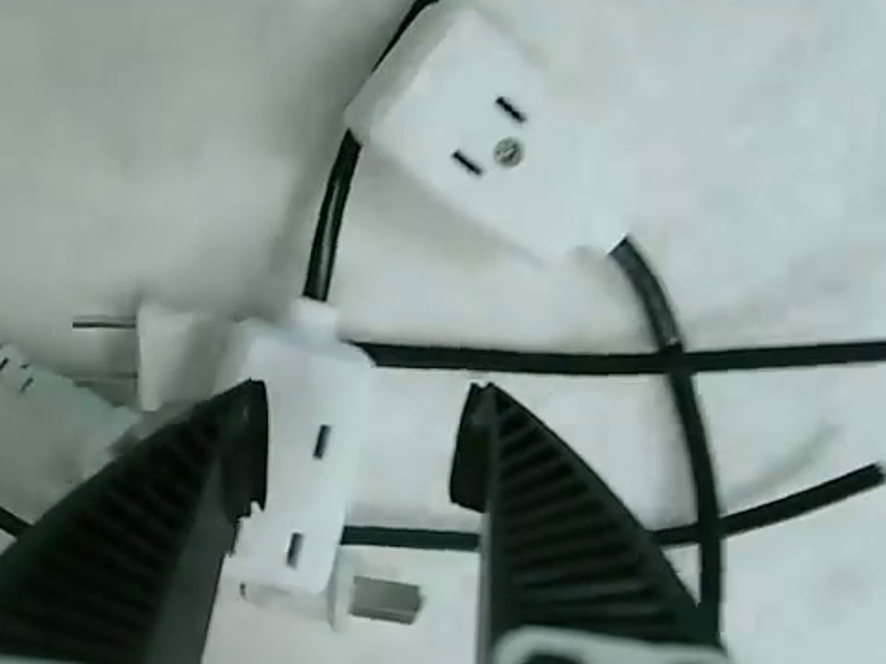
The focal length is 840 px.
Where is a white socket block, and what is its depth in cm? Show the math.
Pixel: (317, 378)
Edge pixels: (292, 304), (303, 592)
Apparent span = sqrt((303 - 292)**2 + (592 - 304)**2) = 288 px
True span ~ 5.6 cm
Distance = focal length * true span / apparent span = 840 * 5.6 / 288 = 16.3 cm
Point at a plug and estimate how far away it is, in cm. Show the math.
Pixel: (456, 108)
Edge pixels: (389, 55), (625, 232)
Apparent span = sqrt((625 - 389)**2 + (232 - 55)**2) = 295 px
True span ~ 5.4 cm
Distance = focal length * true span / apparent span = 840 * 5.4 / 295 = 15.4 cm
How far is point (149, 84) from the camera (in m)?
0.17
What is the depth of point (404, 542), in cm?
18.8
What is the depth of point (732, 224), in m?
0.17
